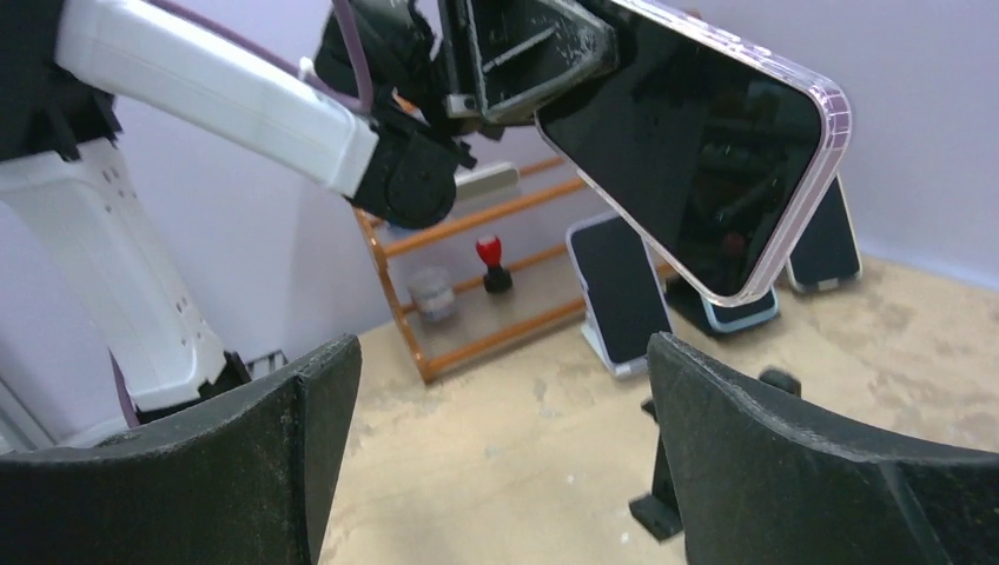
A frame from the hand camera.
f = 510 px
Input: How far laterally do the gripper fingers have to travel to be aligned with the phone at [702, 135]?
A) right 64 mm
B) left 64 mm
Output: A
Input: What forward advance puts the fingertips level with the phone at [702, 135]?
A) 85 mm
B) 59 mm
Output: B
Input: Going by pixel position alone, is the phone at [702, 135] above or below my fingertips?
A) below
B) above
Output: B
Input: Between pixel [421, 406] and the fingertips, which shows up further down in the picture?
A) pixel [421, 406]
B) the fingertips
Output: A
